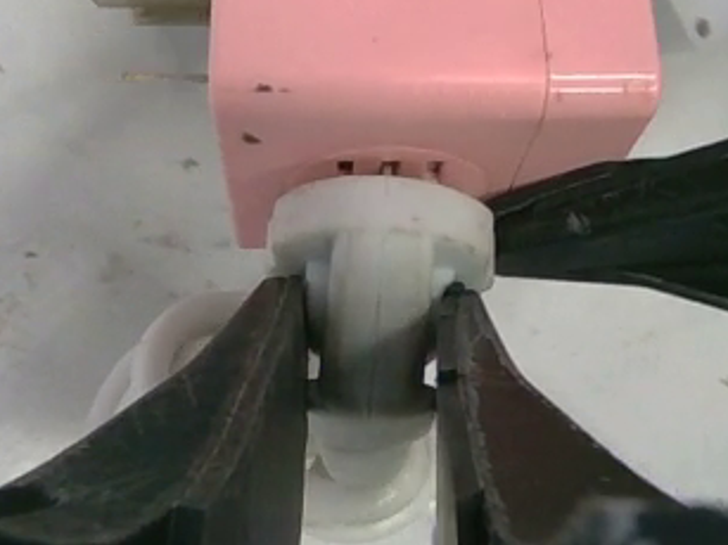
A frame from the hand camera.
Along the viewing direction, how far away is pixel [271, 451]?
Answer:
88 millimetres.
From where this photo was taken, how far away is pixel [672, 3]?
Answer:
318 millimetres.
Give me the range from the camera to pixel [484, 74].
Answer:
127 millimetres.
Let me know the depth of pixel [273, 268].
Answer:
144 millimetres.
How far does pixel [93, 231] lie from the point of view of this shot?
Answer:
256 millimetres.
